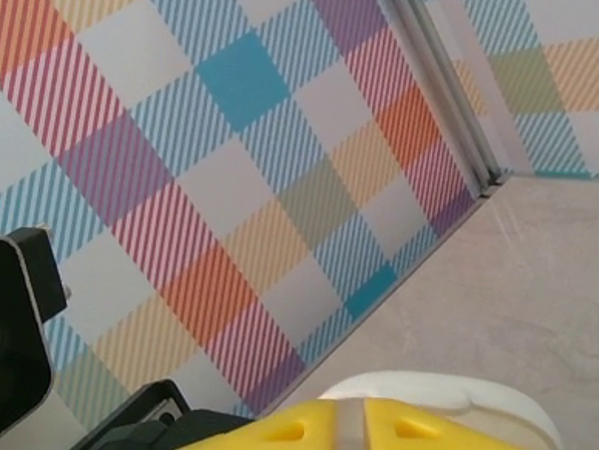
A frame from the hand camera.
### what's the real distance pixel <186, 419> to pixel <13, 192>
~51.2 cm

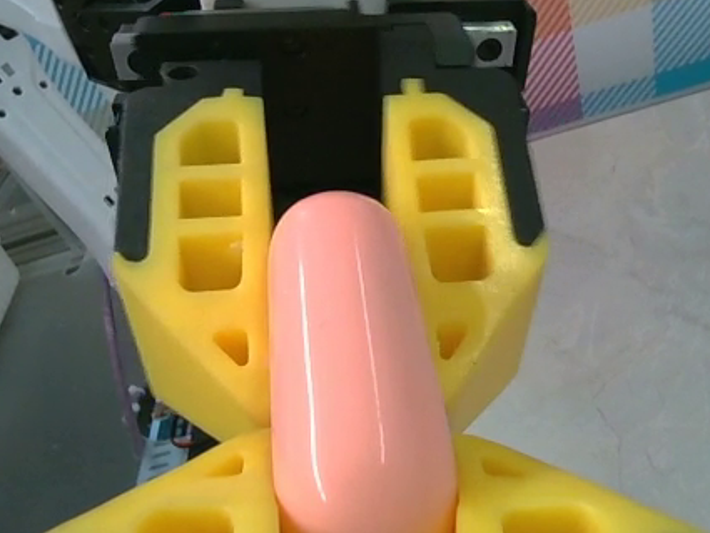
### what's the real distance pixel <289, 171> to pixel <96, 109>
~64.8 cm

